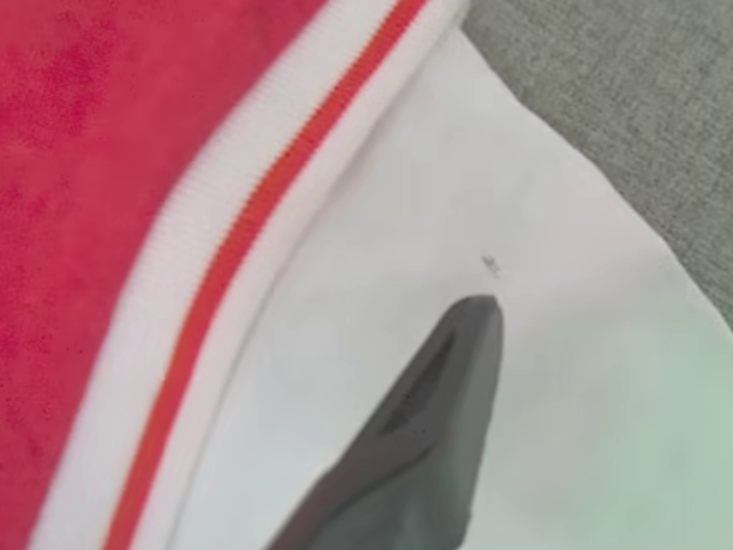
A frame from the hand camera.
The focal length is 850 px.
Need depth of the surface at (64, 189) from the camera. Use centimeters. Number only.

15.2

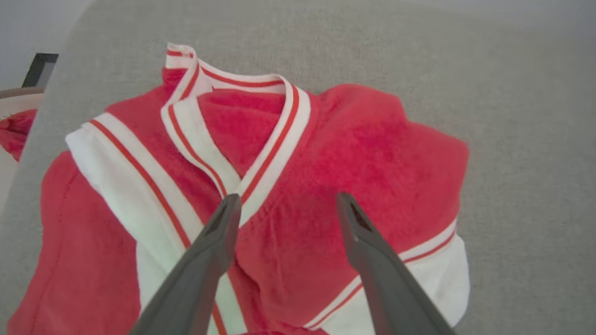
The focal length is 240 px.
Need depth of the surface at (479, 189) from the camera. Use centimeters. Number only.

20.8

